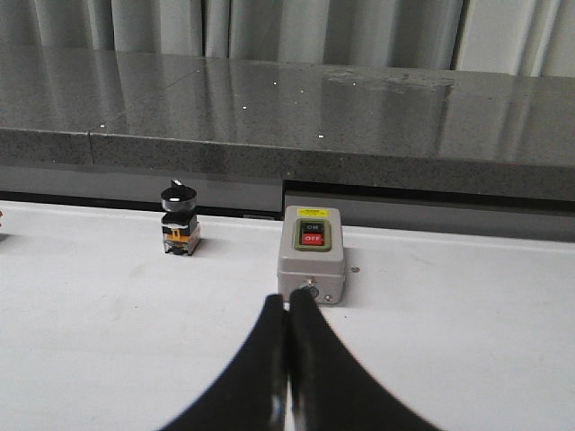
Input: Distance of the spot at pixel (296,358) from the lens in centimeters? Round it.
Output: roughly 9 cm
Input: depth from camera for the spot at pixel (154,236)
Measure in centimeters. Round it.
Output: roughly 49 cm
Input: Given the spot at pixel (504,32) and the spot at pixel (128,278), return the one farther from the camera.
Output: the spot at pixel (504,32)
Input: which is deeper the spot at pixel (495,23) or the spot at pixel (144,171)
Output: the spot at pixel (495,23)
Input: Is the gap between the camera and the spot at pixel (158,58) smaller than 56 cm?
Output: nope
